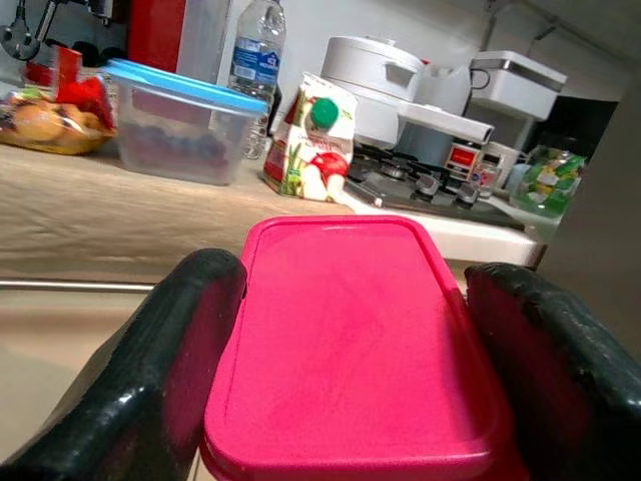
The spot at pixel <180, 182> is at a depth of 359 mm.
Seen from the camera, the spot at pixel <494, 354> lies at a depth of 82 mm.
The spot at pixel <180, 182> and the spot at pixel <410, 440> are 331 mm apart.
